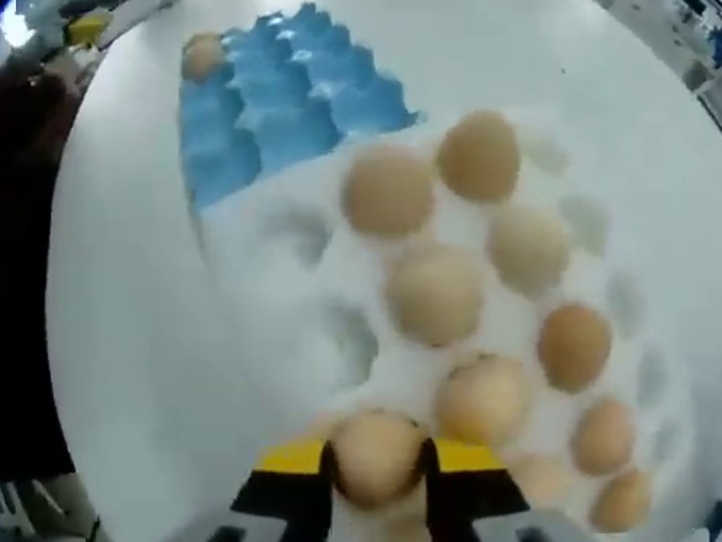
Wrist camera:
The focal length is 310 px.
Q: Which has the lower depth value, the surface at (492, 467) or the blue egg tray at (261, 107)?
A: the surface at (492, 467)
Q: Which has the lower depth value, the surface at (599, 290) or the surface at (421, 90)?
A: the surface at (599, 290)
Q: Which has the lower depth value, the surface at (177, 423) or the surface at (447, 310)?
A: the surface at (447, 310)
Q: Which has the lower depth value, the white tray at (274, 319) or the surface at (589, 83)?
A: the white tray at (274, 319)
